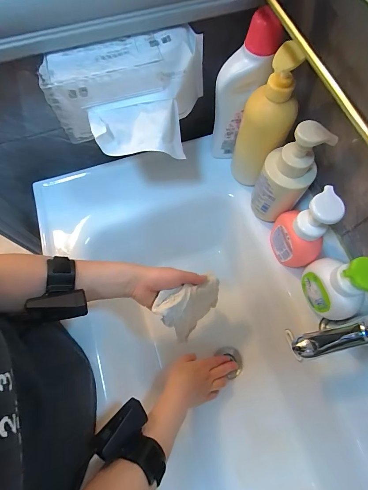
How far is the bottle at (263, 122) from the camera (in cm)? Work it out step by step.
Edge pixels: (303, 51), (235, 178)
True size ≈ 22.9 cm
Size in the image = √((303 - 235)² + (178 - 51)²) = 144 px
Focal length ≈ 270 px
Depth = focal length · true size / size in the image = 270 · 22.9 / 144 = 42.9 cm
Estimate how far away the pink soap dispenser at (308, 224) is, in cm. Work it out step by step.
Edge pixels: (273, 253), (345, 207)
True size ≈ 13.2 cm
Size in the image = √((345 - 273)² + (253 - 207)²) = 85 px
Depth = focal length · true size / size in the image = 270 · 13.2 / 85 = 41.9 cm
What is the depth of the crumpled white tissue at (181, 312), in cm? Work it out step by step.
Edge pixels: (212, 275), (167, 327)
True size ≈ 12.5 cm
Size in the image = √((212 - 167)² + (327 - 275)²) = 69 px
Depth = focal length · true size / size in the image = 270 · 12.5 / 69 = 48.9 cm
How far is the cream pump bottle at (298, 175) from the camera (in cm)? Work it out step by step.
Edge pixels: (323, 126), (255, 215)
True size ≈ 17.5 cm
Size in the image = √((323 - 255)² + (215 - 126)²) = 112 px
Depth = focal length · true size / size in the image = 270 · 17.5 / 112 = 42.2 cm
